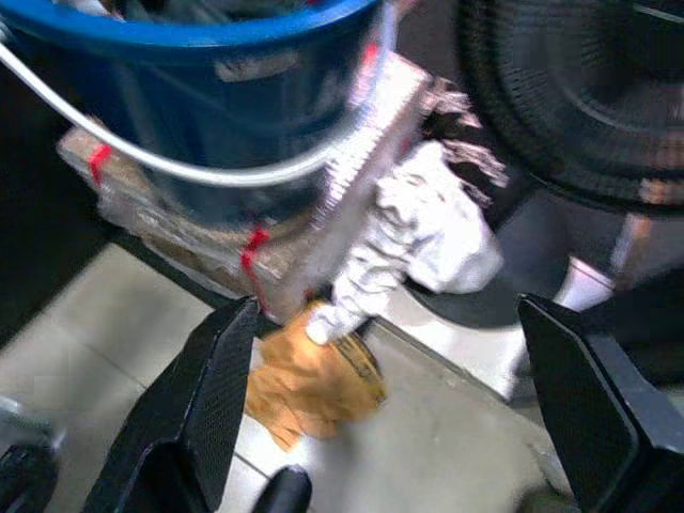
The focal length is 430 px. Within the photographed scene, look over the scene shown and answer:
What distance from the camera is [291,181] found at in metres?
0.39

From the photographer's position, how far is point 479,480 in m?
0.65

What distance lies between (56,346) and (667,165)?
0.82 metres

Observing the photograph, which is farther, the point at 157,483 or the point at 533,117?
the point at 533,117

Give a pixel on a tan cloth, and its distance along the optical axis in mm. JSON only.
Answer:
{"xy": [311, 385], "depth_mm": 630}

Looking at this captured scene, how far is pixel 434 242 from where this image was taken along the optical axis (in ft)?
2.02

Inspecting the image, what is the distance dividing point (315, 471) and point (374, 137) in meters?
0.49

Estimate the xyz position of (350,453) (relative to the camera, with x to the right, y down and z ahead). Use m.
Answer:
(0.014, 0.304, 0.656)

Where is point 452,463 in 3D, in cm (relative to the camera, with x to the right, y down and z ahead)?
(17.2, 32.1, 65.9)

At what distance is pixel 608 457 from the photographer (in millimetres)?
72

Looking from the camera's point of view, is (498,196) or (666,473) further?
(498,196)

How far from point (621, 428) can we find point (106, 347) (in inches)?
29.69

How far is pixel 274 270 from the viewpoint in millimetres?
478

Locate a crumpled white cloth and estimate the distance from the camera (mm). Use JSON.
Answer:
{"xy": [422, 241], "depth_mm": 620}

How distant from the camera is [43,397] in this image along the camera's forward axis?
65.1cm

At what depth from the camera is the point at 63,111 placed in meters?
0.29

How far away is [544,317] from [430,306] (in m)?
0.60

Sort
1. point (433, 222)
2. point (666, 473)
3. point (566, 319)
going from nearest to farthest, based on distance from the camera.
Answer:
point (666, 473) < point (566, 319) < point (433, 222)

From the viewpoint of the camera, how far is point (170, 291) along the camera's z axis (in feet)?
2.37
